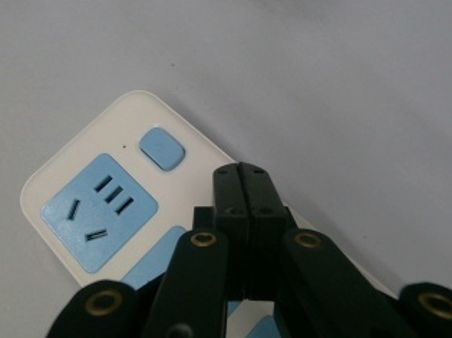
Question: If I add a logo on one half, which half makes it overlap the power strip, left or right?
A) right B) left
Answer: B

Question: If the hand sits mid-frame, which side of it, left or right, has less room to spare because of the power strip?
A) right B) left
Answer: B

